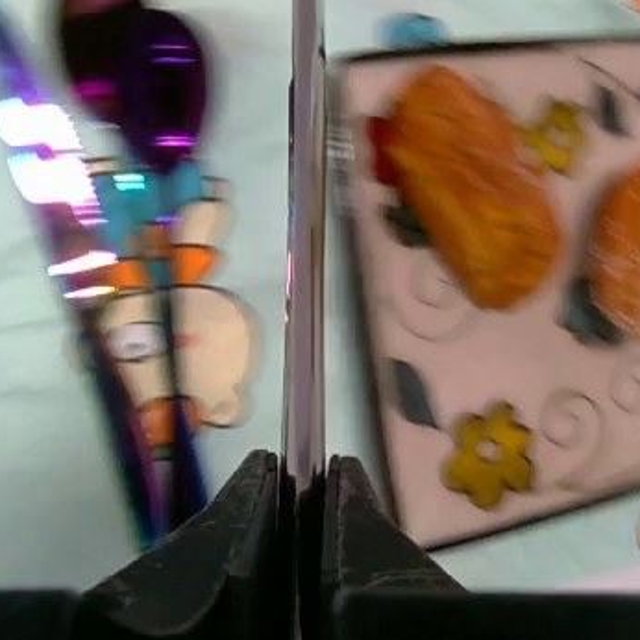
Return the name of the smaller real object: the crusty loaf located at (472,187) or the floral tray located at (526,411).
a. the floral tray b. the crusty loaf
b.

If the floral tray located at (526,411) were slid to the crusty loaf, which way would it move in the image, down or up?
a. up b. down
a.

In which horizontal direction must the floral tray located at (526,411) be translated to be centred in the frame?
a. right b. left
b.

